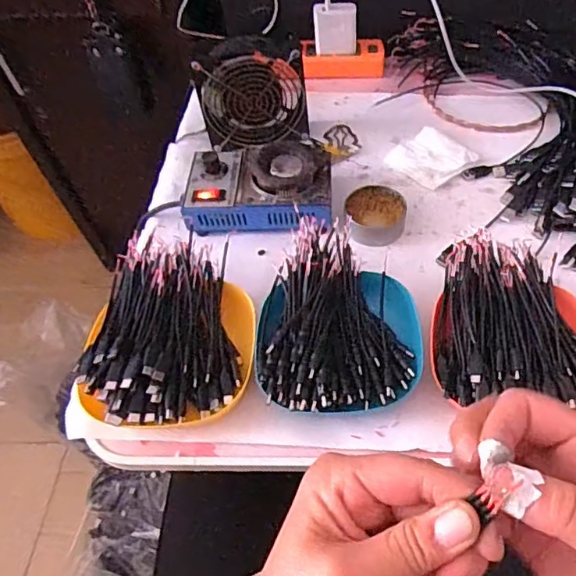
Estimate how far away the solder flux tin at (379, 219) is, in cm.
56.4
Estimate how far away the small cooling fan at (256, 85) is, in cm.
62.0
